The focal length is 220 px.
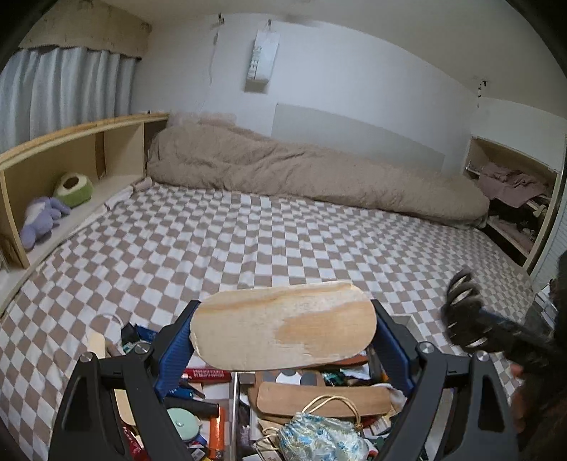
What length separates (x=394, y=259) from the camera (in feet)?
2.091

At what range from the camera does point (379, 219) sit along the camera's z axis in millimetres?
894

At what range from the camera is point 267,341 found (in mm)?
83

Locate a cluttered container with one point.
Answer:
(235, 399)

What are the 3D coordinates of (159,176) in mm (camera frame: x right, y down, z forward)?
(-527, -239, 815)

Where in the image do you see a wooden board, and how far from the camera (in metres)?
(284, 329), 0.086 metres

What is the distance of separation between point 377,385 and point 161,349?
0.281 m

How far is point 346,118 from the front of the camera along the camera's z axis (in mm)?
1074

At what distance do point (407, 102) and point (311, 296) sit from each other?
143.0 cm

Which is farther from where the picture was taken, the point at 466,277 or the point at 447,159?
the point at 447,159

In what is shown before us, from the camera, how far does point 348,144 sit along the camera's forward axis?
1.141m

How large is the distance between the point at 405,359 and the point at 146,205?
802 millimetres

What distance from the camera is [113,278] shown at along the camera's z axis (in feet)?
1.202

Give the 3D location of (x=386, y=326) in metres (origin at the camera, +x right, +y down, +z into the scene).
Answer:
(0.046, 0.041, 0.083)

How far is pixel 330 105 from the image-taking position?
104.2 centimetres

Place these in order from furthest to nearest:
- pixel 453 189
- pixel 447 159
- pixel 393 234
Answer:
pixel 447 159 → pixel 453 189 → pixel 393 234

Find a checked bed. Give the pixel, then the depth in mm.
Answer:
(248,227), 671 mm

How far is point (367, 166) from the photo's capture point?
0.981 meters

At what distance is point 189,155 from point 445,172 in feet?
5.192

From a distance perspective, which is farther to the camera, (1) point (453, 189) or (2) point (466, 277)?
(1) point (453, 189)
